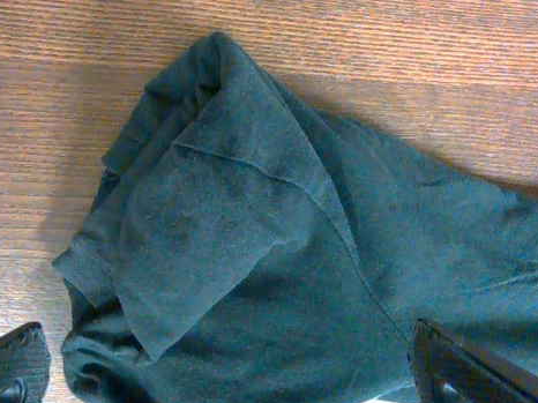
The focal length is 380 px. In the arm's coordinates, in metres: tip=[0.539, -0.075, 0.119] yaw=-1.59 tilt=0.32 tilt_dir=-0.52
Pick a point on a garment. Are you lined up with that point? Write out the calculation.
Garment: at (243, 219)
Spot straight below the gripper: (201, 249)
Gap right in the picture: about 0.020 m
Gap up in the picture: about 0.013 m
Picture right, in the arm's axes = (cos(yaw), sin(yaw)) = (cos(-1.59), sin(-1.59)) = (-0.019, -1.000)
Picture up, in the arm's axes = (-sin(yaw), cos(yaw)) = (1.000, -0.019)
Move = gap right * picture right + gap up * picture up = 0.020 * (-0.019, -1.000) + 0.013 * (1.000, -0.019) = (0.013, -0.020) m
Target = tip + move = (0.539, -0.075) + (0.013, -0.020) = (0.552, -0.095) m
Distance to move = sqrt(0.013^2 + (-0.020)^2) = 0.024 m
Lined up (within 0.02 m)? 0.024 >= 0.02, so no
